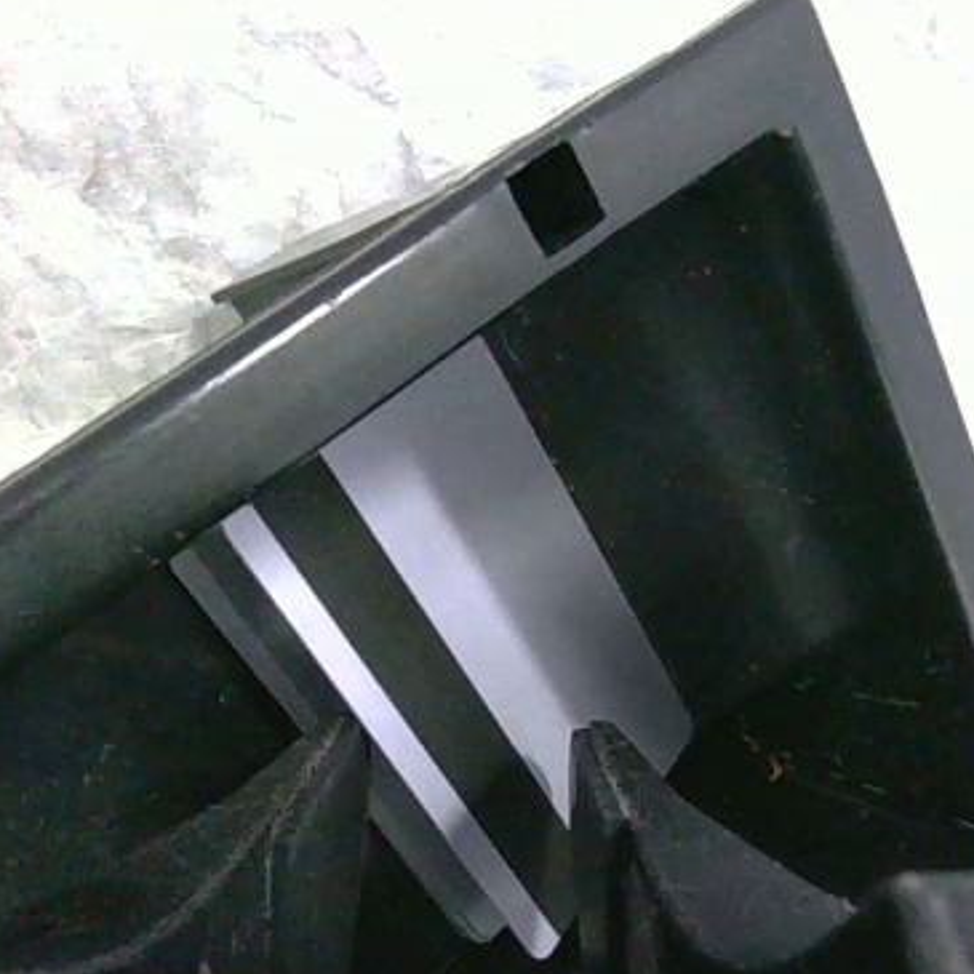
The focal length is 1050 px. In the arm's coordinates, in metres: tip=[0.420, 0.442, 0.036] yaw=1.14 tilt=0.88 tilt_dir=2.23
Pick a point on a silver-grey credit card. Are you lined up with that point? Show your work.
Silver-grey credit card: pixel (462, 604)
Going straight down, the gripper lands at: (442, 707)
Offset right in the image ≈ 0.003 m
Offset up in the image ≈ 0.016 m
Image right, in the arm's axes = (cos(yaw), sin(yaw)) = (cos(1.14), sin(1.14)) = (0.418, 0.909)
Image up, in the arm's axes = (-sin(yaw), cos(yaw)) = (-0.909, 0.418)
Move = offset right × image right + offset up × image up = 0.003 × (0.418, 0.909) + 0.016 × (-0.909, 0.418) = (-0.013, 0.009) m
Goal = tip + move = (0.420, 0.442) + (-0.013, 0.009) = (0.407, 0.451) m
Length of the move = √((-0.013)² + 0.009²) = 0.016 m
Lined up (within 0.02 m)? 0.016 < 0.02, so yes
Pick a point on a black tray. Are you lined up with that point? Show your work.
Black tray: pixel (436, 297)
Going straight down, the gripper lands at: (442, 707)
Offset right in the image ≈ -0.035 m
Offset up in the image ≈ 0.049 m
Image right, in the arm's axes = (cos(yaw), sin(yaw)) = (cos(1.14), sin(1.14)) = (0.418, 0.909)
Image up, in the arm's axes = (-sin(yaw), cos(yaw)) = (-0.909, 0.418)
Move = offset right × image right + offset up × image up = -0.035 × (0.418, 0.909) + 0.049 × (-0.909, 0.418) = (-0.059, -0.011) m
Goal = tip + move = (0.420, 0.442) + (-0.059, -0.011) = (0.361, 0.431) m
Length of the move = √((-0.059)² + (-0.011)²) = 0.060 m
Lined up (within 0.02 m)? 0.060 ≥ 0.02, so no
